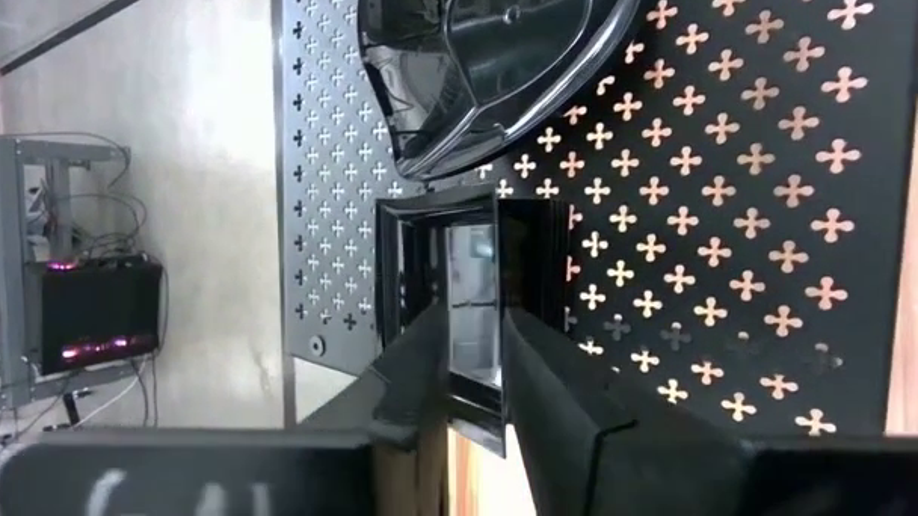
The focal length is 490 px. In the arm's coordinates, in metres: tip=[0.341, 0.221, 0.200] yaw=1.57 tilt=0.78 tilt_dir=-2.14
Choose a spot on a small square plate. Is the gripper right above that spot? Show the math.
Small square plate: pixel (465, 299)
Where the gripper would land: (582, 315)
Gap right in the picture ≈ -0.028 m
Gap up in the picture ≈ 0.005 m
Picture right, in the arm's axes = (cos(yaw), sin(yaw)) = (cos(1.57), sin(1.57)) = (0.001, 1.000)
Picture up, in the arm's axes = (-sin(yaw), cos(yaw)) = (-1.000, 0.001)
Move = gap right × picture right + gap up × picture up = -0.028 × (0.001, 1.000) + 0.005 × (-1.000, 0.001) = (-0.005, -0.028) m
New position = tip + move = (0.341, 0.221) + (-0.005, -0.028) = (0.336, 0.193) m
Length of the move = √((-0.005)² + (-0.028)²) = 0.028 m
Lined up (within 0.02 m)? 0.028 ≥ 0.02, so no
